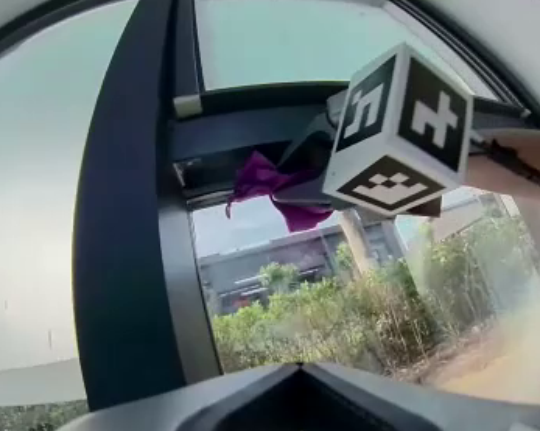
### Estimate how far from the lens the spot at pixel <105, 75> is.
Roughly 26.4 centimeters.

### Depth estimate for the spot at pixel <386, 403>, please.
Roughly 5.7 centimeters.

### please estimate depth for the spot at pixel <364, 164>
It's about 12.4 centimeters away.

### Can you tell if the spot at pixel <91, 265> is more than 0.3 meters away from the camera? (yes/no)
No

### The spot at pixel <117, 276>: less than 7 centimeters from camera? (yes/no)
No

